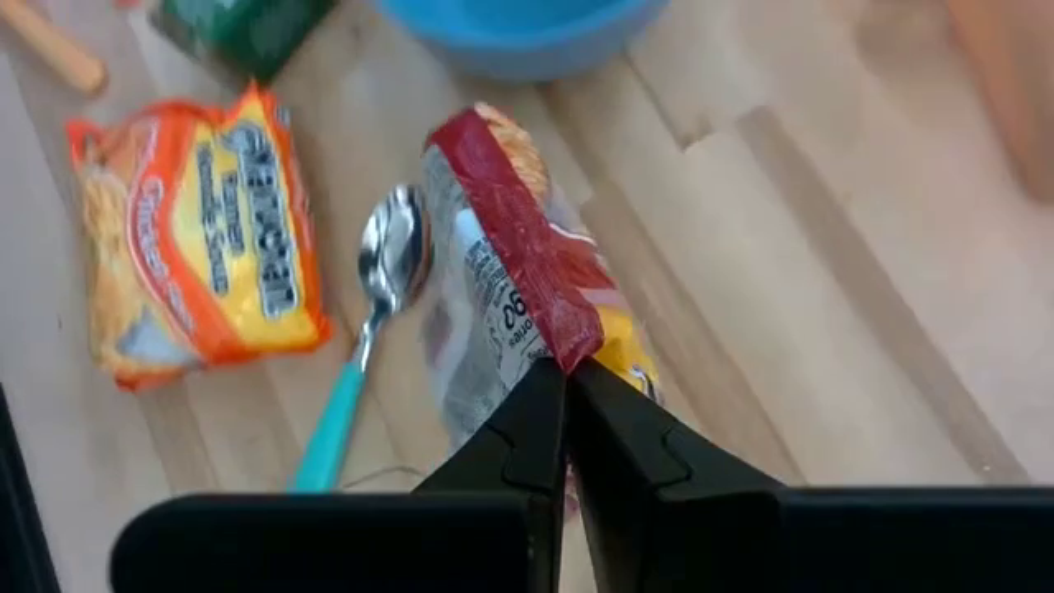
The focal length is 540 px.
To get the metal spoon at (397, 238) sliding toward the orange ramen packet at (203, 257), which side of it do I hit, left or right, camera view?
Right
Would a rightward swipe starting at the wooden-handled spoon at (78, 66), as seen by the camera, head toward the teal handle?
Yes
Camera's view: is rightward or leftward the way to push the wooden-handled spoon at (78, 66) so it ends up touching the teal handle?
Rightward
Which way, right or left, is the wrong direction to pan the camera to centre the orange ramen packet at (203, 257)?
Right
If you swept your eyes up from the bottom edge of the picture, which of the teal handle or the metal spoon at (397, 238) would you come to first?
The teal handle
